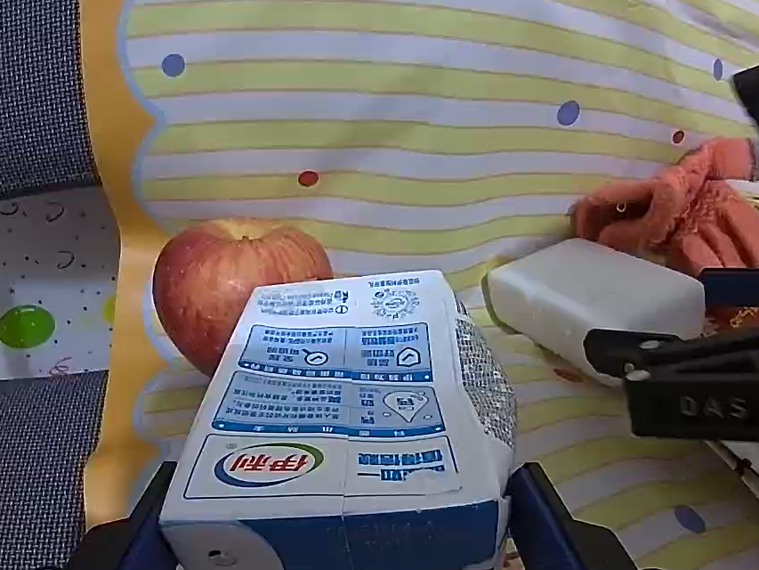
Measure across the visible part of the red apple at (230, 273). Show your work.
Real size ≈ 6.8 cm
Endpoints: (164, 328), (289, 226)
Size in the image = √((289 − 164)² + (328 − 226)²) = 161 px
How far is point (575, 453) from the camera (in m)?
0.19
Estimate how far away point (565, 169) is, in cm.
27.5
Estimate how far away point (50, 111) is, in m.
0.20
